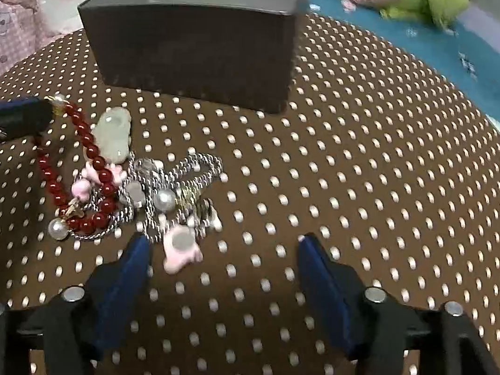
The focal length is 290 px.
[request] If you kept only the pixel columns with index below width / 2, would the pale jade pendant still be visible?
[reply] yes
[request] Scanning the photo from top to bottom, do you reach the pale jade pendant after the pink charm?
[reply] no
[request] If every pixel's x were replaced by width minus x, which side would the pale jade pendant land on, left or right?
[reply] right
